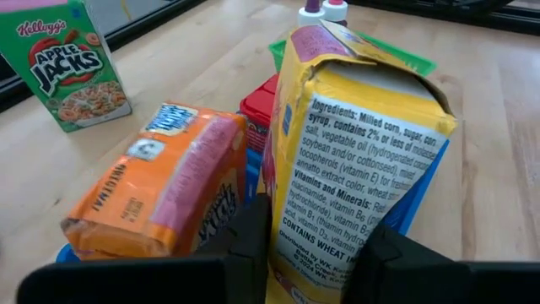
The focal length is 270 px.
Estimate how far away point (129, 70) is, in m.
0.380
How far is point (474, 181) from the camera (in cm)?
25.7
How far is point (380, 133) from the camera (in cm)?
6.1
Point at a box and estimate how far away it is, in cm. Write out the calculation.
Position in the image: (53, 46)
Opposite edges: (20, 75), (104, 43)
Size in the image = sqrt((104 - 20)**2 + (75 - 43)**2) = 90 px
Actual size ~ 7.7 cm
Depth = focal length * actual size / size in the image = 270 * 7.7 / 90 = 23.1 cm
